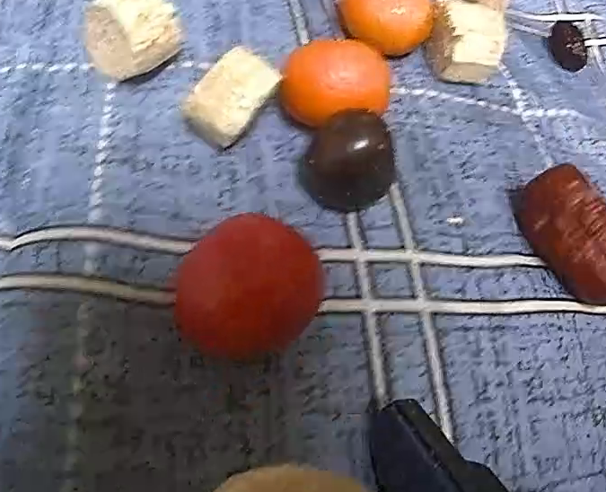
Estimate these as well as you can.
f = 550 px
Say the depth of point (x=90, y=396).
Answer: Maybe 106 millimetres.
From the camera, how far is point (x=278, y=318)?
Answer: I'd estimate 107 millimetres.
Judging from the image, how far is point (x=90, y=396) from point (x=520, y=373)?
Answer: I get 108 millimetres.
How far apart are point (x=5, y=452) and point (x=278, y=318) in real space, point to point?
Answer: About 62 millimetres, straight-line.
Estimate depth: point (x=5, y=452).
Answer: The depth is 94 millimetres.
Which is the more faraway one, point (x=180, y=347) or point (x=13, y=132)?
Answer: Looks like point (x=13, y=132).
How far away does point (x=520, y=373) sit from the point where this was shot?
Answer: Looks like 137 millimetres.
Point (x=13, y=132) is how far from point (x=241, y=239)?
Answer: About 81 millimetres apart.
